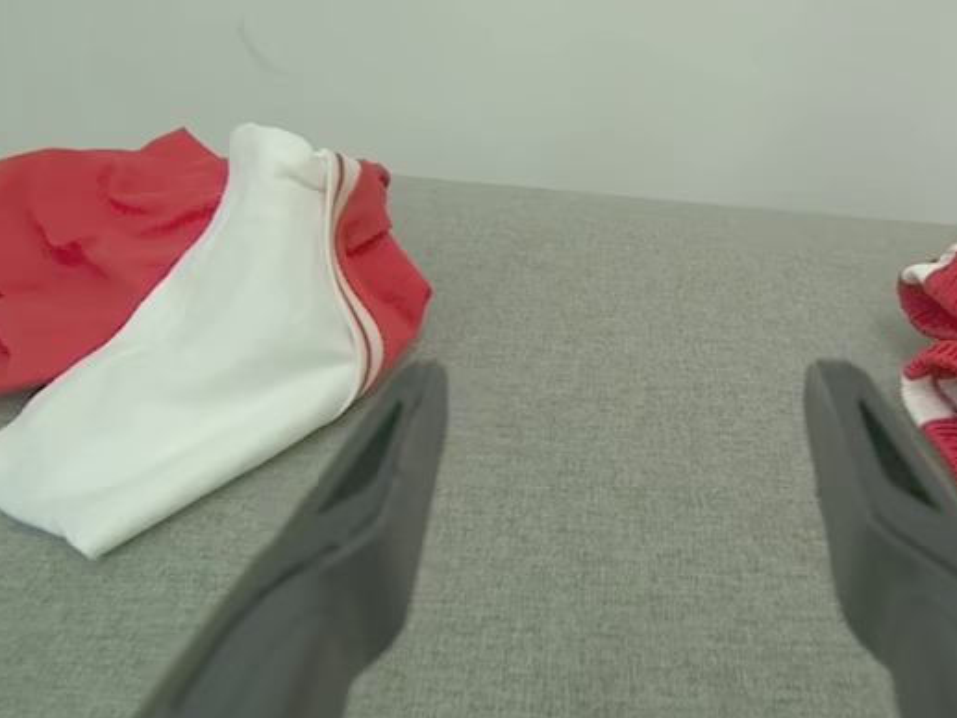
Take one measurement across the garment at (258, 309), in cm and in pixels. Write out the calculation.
Actual span ≈ 13.4 cm
Edges: (61, 533), (382, 170)
Span in pixels = √((382 − 61)² + (533 − 170)²) = 485 px
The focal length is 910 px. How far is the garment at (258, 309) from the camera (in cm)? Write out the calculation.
Distance from the camera = focal length × actual span / span in pixels = 910 × 13.4 / 485 = 25.1 cm
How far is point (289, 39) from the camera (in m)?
0.588
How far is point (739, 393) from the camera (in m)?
0.290
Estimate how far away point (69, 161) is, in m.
0.338
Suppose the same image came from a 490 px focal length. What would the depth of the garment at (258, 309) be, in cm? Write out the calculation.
Distance from the camera = focal length × actual span / span in pixels = 490 × 13.4 / 485 = 13.5 cm
